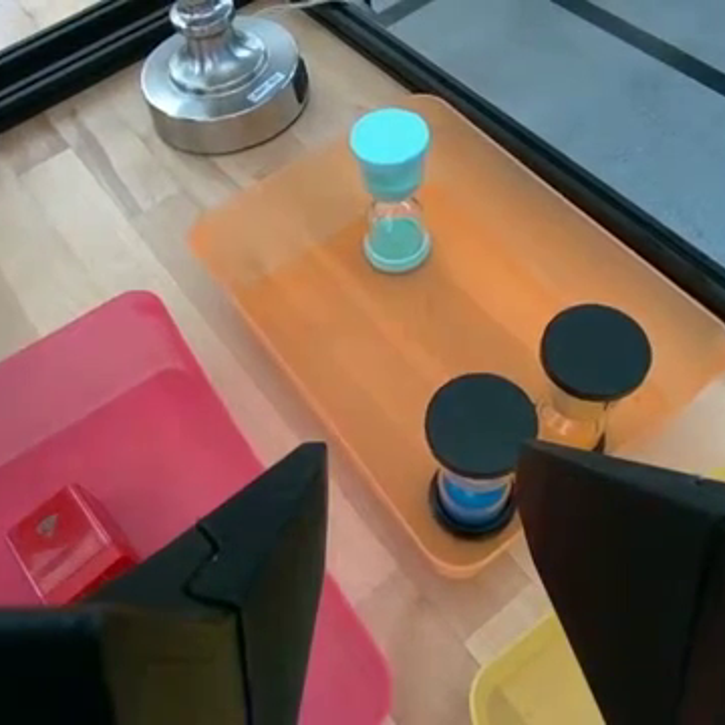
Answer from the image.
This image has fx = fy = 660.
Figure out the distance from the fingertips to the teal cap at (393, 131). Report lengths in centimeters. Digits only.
29.5
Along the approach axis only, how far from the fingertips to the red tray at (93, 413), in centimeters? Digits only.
27.0
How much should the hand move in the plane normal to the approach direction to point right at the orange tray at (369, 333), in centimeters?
1.3 to the left; 7.2 down
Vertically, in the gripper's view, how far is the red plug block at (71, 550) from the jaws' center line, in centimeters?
14.8 down
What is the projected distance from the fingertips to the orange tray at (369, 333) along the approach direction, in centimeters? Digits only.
30.0
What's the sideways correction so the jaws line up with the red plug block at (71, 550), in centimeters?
16.3 to the left
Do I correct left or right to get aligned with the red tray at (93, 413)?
left
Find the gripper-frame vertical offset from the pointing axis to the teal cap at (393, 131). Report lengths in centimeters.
4.9 up
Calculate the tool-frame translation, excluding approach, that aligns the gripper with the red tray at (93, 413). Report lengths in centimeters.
18.4 to the left; 11.5 down
